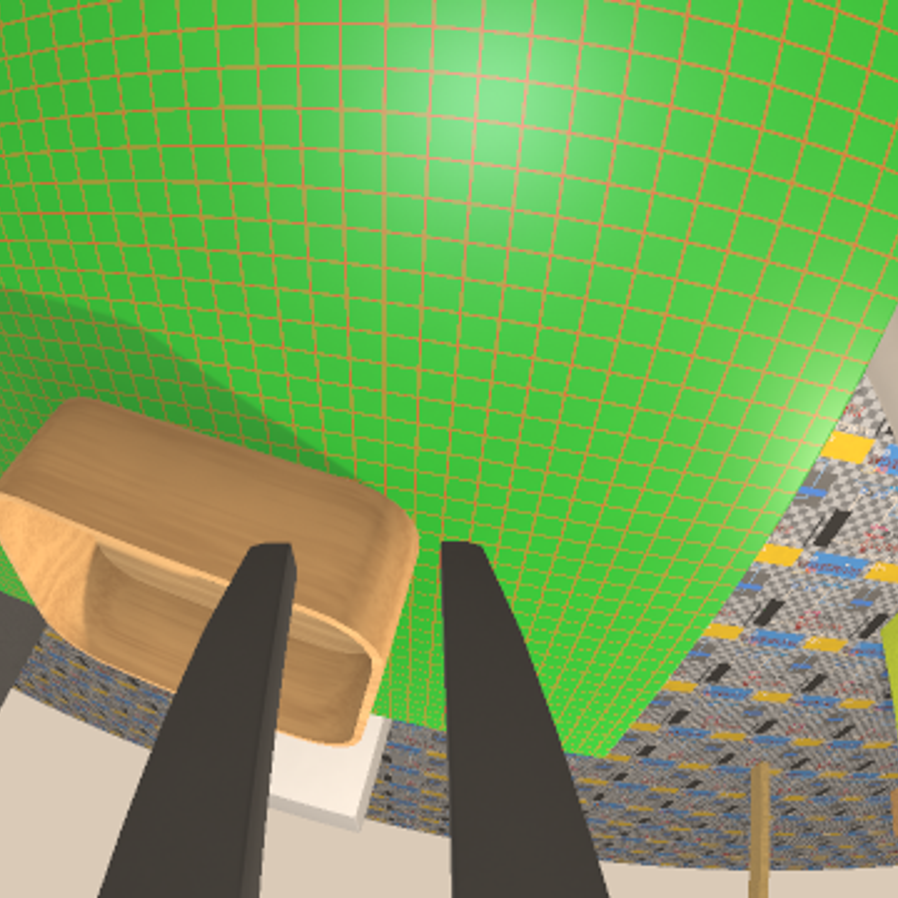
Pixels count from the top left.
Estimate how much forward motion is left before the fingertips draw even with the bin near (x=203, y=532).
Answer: Around 7 centimetres to go.
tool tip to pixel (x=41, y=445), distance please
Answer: About 18 centimetres straight-line.
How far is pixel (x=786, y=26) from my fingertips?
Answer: approx 14 centimetres
